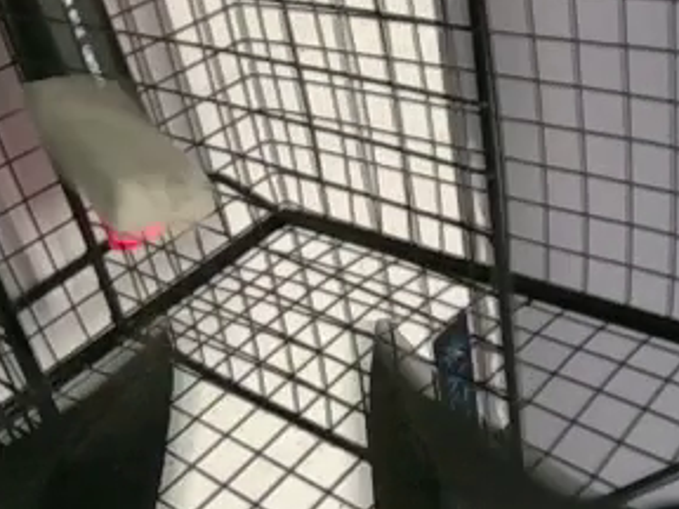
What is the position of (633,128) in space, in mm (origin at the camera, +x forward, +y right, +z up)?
(456, 144, 62)

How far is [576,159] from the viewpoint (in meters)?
0.484

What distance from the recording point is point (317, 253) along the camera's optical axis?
34.2 centimetres

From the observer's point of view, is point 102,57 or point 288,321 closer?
point 102,57

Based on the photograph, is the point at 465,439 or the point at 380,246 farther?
the point at 380,246

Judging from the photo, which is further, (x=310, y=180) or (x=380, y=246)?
(x=310, y=180)

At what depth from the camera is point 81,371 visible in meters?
0.307

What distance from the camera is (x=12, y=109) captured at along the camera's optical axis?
0.292 m

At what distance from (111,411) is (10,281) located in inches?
8.77

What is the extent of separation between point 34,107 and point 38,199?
2.30 inches

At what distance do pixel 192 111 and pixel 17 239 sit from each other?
0.251 feet

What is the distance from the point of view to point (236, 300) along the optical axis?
33.2 centimetres

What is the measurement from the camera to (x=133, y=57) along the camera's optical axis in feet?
0.974

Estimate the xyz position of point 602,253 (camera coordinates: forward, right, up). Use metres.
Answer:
(0.509, 0.143, 0.001)

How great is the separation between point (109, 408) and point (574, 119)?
1.328ft

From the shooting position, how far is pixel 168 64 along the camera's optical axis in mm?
317

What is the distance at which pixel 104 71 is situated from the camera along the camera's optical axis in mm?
261

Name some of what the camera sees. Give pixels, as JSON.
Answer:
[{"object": "black rack", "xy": [467, 10]}]
